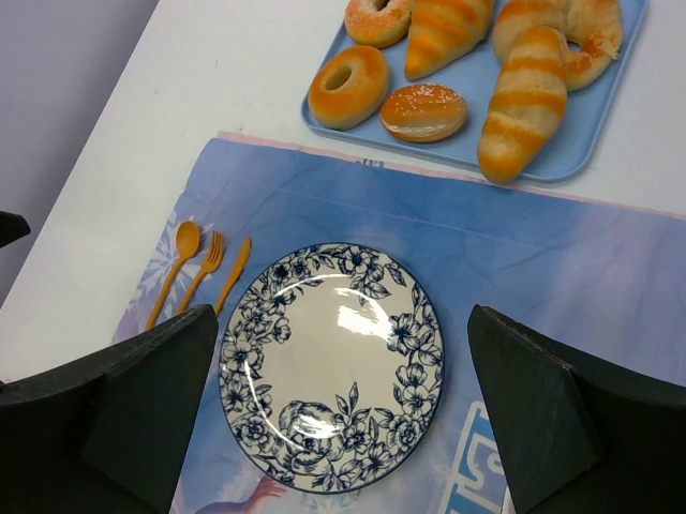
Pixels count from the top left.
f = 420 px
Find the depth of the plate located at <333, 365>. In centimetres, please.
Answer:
Around 38.3 cm.
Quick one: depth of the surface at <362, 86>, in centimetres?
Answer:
The camera is 43.5 cm from the surface at <362, 86>.
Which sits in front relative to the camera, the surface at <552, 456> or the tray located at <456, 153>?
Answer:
the surface at <552, 456>
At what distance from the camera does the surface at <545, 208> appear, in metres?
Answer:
It's 0.362 m away.
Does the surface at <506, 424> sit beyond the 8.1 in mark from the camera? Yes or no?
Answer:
No
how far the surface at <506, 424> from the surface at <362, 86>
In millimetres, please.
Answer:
Estimated: 391 mm.
